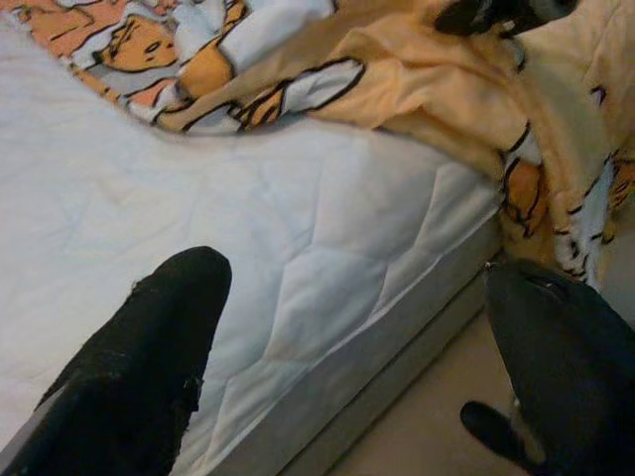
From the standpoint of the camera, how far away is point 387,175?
39.9 centimetres

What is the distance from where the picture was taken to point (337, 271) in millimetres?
379

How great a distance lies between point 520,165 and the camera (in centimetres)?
42.1

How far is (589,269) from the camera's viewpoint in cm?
50.0

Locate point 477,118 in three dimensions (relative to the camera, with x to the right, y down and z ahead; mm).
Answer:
(150, -115, 384)

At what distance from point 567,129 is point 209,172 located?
1.194ft

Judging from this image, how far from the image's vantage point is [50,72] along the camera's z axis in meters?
0.56

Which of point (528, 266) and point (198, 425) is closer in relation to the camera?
point (528, 266)

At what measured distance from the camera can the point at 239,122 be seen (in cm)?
41.0

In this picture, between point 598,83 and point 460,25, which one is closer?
point 460,25

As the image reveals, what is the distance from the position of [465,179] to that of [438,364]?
1.775 feet

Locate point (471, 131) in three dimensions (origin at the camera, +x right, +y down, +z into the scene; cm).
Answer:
(14.5, -10.4, 38.6)

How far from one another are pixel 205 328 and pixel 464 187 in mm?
404

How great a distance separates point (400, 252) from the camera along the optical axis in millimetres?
416

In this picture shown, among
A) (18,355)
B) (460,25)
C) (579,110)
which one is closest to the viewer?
(18,355)

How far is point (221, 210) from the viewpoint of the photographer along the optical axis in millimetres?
380

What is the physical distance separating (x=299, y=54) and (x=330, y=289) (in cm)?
23.0

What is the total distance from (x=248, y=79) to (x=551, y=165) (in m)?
0.32

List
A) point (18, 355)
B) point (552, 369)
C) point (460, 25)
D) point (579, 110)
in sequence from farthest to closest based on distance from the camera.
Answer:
point (579, 110) → point (460, 25) → point (18, 355) → point (552, 369)

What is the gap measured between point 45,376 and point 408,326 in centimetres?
39.8

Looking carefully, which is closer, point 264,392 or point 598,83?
point 264,392

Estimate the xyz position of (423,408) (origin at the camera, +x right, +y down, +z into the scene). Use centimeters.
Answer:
(21.0, 34.5, 82.9)

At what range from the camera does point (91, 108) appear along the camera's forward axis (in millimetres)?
495
